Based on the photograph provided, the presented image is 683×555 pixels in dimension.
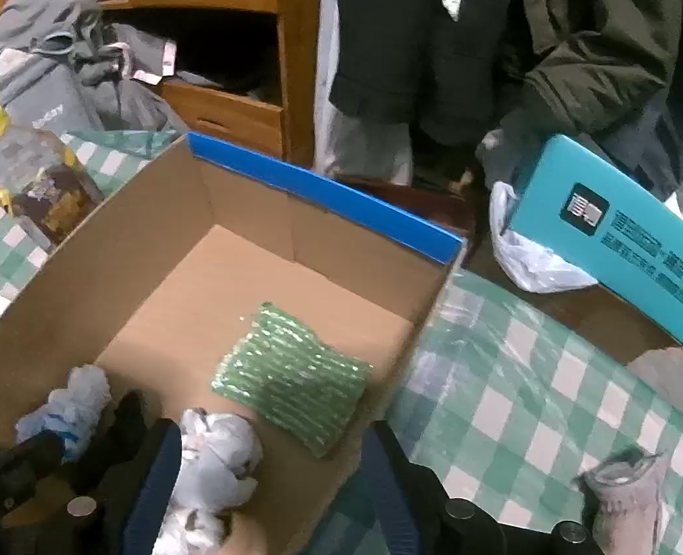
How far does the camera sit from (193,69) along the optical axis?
870 mm

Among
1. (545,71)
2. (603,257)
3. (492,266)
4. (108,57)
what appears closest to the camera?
(545,71)

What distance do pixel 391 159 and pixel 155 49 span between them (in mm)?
600

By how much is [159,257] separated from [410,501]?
0.30 meters

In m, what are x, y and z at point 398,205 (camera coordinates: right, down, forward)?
(0.109, -0.137, 0.756)

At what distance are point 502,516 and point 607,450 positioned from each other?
12.6 cm

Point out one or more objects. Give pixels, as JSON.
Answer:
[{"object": "grey sock", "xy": [622, 488]}]

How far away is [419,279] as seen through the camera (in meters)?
0.28

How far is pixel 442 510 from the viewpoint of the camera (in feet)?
0.25

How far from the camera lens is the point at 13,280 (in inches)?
13.25

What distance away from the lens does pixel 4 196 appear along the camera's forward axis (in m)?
0.23

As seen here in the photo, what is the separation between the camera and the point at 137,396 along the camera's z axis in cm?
24.0

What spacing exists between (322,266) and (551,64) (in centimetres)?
37.3

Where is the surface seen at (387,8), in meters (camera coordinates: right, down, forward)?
(0.070, -0.328, 0.415)

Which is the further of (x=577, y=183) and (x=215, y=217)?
(x=577, y=183)

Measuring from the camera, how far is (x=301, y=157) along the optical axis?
2.770 feet

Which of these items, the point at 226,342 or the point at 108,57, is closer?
the point at 226,342

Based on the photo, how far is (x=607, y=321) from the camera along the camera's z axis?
490mm
